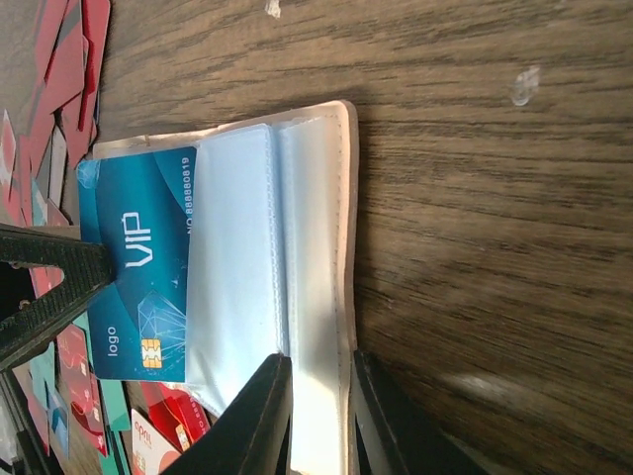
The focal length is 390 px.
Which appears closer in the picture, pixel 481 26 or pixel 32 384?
pixel 481 26

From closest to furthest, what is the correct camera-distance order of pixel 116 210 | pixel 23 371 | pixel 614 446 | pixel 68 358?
1. pixel 614 446
2. pixel 116 210
3. pixel 68 358
4. pixel 23 371

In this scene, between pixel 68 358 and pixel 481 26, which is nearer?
pixel 481 26

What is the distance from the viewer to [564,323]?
0.07 metres

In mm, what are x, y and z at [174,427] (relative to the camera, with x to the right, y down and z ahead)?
(-64, 87, 175)

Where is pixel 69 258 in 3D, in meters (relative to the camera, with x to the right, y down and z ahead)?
(-0.090, 0.008, 0.140)

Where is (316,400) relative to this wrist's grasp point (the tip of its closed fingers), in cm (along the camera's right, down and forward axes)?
(-0.1, 0.9, 0.8)

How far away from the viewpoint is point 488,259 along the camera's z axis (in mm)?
75

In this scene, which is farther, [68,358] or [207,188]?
[68,358]

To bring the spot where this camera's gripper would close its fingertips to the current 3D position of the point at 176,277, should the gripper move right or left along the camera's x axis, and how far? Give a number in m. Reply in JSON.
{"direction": "left", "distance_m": 0.051}

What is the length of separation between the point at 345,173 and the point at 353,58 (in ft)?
0.09

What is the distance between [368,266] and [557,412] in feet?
0.15

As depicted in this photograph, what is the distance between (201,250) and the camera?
12.8 centimetres

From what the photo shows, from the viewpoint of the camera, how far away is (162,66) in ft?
0.52

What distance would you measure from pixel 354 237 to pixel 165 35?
124 millimetres

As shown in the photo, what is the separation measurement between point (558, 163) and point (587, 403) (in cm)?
4.2

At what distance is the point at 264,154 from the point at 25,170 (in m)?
0.35

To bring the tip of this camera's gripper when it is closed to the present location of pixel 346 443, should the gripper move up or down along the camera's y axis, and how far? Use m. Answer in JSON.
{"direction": "down", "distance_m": 0.019}

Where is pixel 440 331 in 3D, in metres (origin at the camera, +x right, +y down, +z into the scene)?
(0.027, 0.020, 0.083)

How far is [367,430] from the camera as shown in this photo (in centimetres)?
7.8

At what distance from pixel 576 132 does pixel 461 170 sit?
0.066ft

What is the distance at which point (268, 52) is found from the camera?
0.11 m

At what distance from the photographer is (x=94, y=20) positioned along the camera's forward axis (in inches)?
7.92

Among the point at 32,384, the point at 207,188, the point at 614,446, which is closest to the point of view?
the point at 614,446

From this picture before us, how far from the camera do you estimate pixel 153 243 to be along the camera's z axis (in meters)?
0.14

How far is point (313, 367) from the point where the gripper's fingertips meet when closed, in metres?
0.007

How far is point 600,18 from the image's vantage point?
0.06m
